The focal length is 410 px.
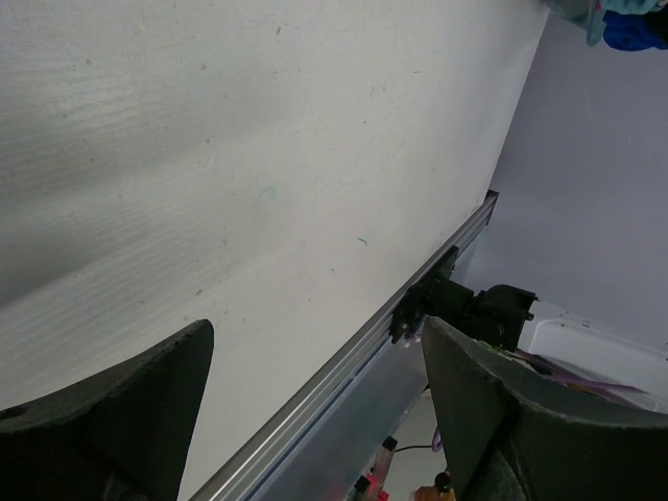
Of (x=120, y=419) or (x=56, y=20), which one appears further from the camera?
(x=56, y=20)

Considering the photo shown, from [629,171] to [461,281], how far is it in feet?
1.212

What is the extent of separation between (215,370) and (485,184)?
574 millimetres

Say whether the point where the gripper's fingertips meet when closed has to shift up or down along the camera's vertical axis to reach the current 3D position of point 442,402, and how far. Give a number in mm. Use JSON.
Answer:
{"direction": "down", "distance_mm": 20}

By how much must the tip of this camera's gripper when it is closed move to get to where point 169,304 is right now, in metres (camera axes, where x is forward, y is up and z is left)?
(0.052, 0.000, 0.076)

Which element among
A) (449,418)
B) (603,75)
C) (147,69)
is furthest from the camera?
(603,75)

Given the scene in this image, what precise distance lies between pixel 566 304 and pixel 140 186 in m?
0.857

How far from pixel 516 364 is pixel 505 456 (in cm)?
2.7

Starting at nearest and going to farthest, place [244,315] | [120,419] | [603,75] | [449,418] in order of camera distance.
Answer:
[120,419], [449,418], [244,315], [603,75]

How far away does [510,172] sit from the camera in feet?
2.485

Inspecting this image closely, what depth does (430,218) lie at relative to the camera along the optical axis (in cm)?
50.5

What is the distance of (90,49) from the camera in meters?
0.126

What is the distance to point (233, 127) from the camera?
0.187 metres

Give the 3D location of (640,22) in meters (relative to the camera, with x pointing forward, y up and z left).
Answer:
(0.419, 0.240, -0.311)

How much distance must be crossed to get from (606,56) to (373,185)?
0.514 metres

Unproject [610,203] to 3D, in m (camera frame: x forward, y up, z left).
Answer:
(0.686, 0.087, -0.459)

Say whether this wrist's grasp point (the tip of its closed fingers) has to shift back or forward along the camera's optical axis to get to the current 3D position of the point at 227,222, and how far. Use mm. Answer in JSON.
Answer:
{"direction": "forward", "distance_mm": 61}

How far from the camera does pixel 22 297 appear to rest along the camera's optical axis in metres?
0.140

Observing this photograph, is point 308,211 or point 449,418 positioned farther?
point 308,211

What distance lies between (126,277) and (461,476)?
0.485ft

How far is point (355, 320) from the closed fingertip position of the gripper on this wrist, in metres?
0.293

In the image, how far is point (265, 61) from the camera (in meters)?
0.185

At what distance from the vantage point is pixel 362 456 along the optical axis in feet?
2.587

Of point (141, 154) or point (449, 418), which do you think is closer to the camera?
point (449, 418)

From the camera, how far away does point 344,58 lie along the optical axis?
0.232m

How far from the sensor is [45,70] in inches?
4.68

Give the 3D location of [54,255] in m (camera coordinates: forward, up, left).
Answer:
(0.143, 0.000, 0.102)
